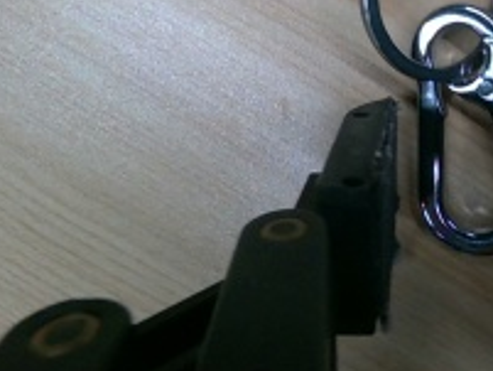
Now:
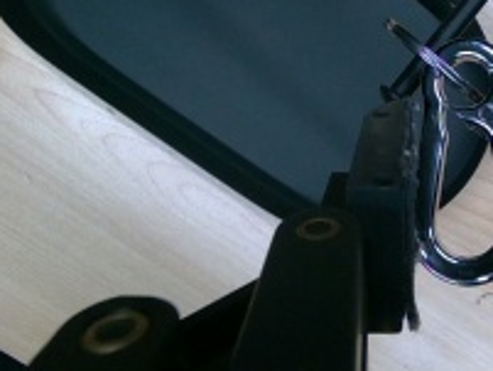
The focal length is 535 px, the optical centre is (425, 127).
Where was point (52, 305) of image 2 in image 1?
out of view
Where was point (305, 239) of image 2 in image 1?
on the gripper
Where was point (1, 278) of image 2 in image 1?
out of view
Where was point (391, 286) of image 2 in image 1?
on the gripper
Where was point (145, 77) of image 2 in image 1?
out of view
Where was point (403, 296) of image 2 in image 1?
on the gripper
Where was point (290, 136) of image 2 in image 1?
out of view
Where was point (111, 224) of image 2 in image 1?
out of view
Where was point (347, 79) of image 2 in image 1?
out of view
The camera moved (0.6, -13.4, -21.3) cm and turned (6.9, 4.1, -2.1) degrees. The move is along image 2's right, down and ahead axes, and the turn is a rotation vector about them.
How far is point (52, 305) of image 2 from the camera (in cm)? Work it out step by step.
In image 1: out of view, so can't triangulate
Estimated depth ≈ 30.8 cm
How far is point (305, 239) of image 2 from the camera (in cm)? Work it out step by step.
In image 1: it moves with the camera, so can't triangulate
Estimated depth ≈ 7.1 cm
